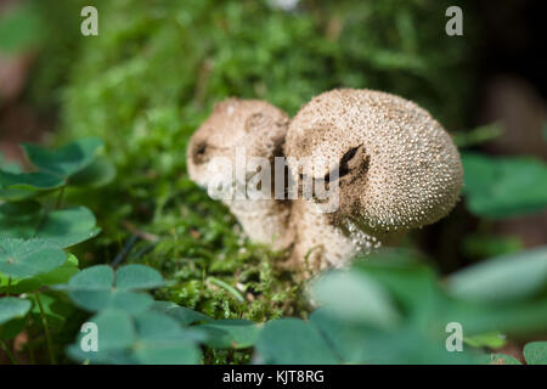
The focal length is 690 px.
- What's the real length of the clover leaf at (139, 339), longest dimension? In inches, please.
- 0.9 inches
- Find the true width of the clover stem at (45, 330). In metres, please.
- 0.001 metres
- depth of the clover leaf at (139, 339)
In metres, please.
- 0.130 metres
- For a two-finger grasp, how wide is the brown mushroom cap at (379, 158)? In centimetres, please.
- 4.3 centimetres
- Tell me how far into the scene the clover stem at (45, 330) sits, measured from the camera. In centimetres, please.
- 16.1 centimetres
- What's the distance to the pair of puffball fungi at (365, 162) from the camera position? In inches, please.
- 6.4 inches
